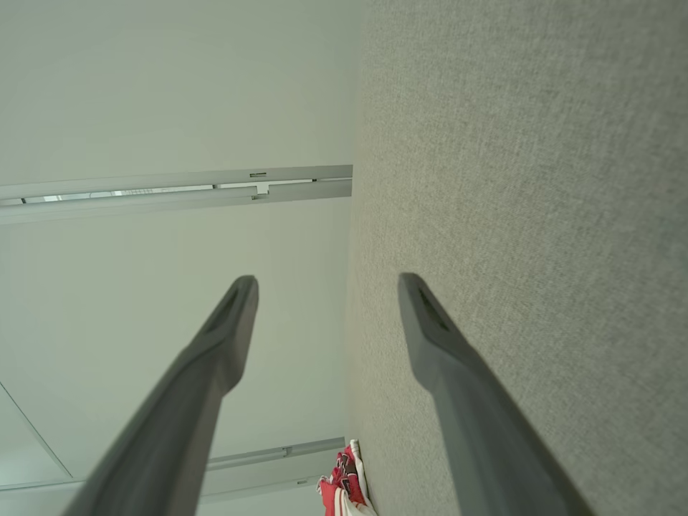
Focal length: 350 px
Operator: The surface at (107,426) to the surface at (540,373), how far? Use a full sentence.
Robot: The distance separating the surface at (107,426) and the surface at (540,373) is roughly 50.2 inches.
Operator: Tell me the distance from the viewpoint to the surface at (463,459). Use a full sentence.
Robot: The range from the camera to the surface at (463,459) is 2.6 inches.
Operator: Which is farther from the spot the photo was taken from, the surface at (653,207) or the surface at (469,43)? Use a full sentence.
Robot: Looking at the surface at (653,207) and the surface at (469,43), the one further back is the surface at (469,43).
